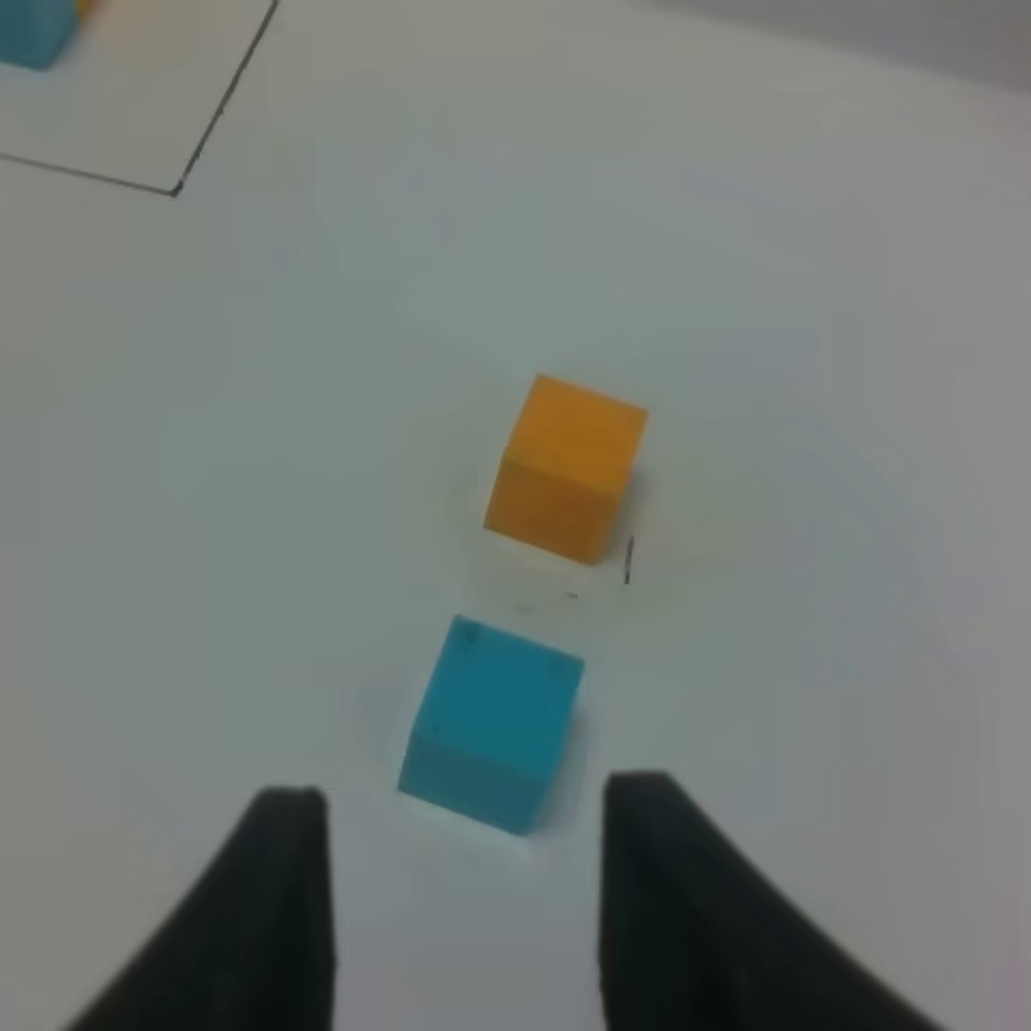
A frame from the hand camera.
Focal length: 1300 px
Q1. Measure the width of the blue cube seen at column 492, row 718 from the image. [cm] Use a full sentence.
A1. The real width of the blue cube seen at column 492, row 718 is roughly 4.2 centimetres.

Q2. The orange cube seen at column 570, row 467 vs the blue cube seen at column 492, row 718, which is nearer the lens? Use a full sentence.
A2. Of the two, the orange cube seen at column 570, row 467 and the blue cube seen at column 492, row 718, the one nearest the camera is the blue cube.

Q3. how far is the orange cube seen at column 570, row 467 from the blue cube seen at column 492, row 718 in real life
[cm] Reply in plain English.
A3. Straight-line distance, the blue cube seen at column 492, row 718 to the orange cube seen at column 570, row 467: 9.6 centimetres.

